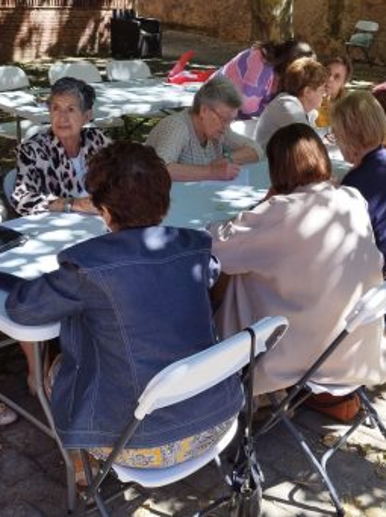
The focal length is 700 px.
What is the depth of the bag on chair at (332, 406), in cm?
347.3
